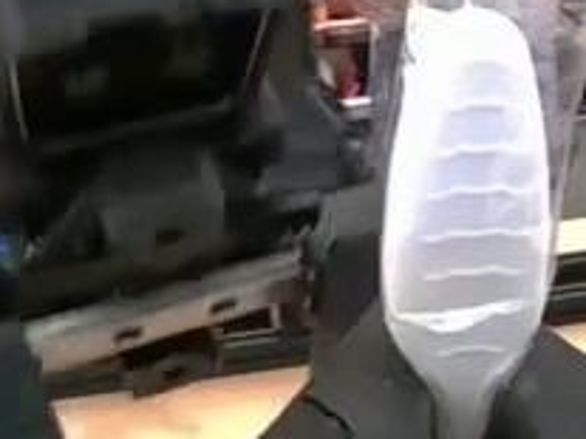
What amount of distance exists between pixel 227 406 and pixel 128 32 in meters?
0.443

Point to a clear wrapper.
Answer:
(457, 131)

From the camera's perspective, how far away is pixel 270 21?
0.153m

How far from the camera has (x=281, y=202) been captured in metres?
0.193

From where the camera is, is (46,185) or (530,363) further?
(46,185)

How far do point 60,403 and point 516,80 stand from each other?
558 mm

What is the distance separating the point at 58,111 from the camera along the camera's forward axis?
0.161 meters

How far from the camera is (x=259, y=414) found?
0.553 meters

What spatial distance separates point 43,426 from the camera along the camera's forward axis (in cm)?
16.0

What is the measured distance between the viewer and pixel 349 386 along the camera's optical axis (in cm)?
7.7

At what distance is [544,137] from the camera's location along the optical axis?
81mm

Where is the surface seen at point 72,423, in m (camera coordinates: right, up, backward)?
(-0.133, -0.123, -0.572)

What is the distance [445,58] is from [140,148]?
0.354 feet

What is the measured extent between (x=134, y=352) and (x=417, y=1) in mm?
120

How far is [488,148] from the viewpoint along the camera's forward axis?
0.079 meters

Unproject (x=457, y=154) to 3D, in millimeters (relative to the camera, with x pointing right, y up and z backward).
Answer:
(14, 6, -79)
